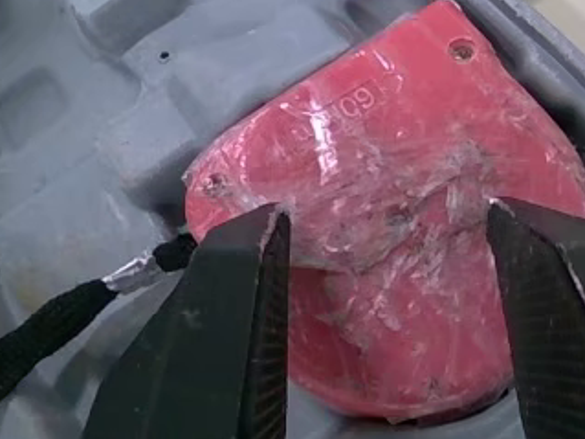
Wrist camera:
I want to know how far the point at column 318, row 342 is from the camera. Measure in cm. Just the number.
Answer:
10.2
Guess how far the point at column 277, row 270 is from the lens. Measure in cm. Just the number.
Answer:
9.1
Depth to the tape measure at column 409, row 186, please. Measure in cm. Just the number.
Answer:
10.2
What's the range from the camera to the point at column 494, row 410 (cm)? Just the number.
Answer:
9.8
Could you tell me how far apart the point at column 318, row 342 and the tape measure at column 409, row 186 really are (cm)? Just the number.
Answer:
2.5
